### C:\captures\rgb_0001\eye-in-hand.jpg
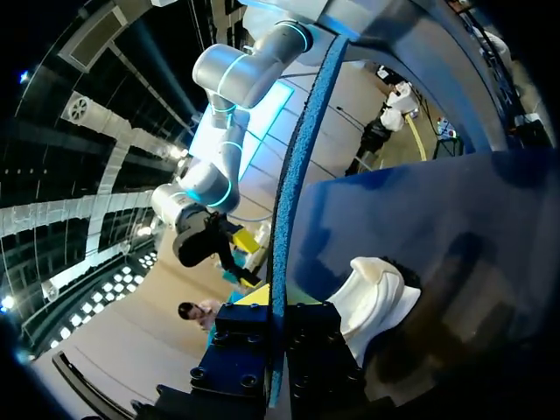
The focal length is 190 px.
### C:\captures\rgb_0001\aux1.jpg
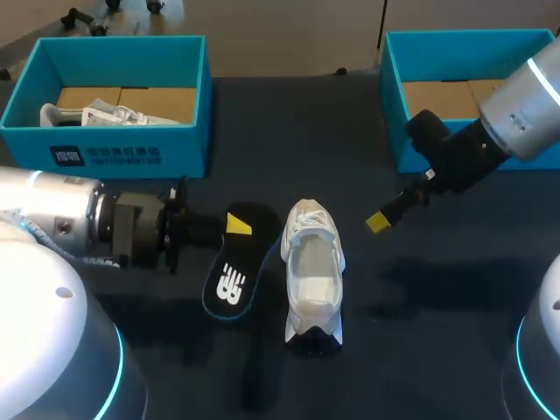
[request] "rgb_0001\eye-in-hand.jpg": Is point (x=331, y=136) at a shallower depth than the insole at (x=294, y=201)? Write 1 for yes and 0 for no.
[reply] 0
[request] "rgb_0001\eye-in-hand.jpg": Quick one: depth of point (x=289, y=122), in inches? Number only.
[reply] 80.5
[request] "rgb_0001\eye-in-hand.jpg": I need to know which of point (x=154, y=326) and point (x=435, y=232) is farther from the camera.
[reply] point (x=154, y=326)
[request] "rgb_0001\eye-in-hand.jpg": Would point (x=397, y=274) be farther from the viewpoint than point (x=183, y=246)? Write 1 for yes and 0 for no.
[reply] 0
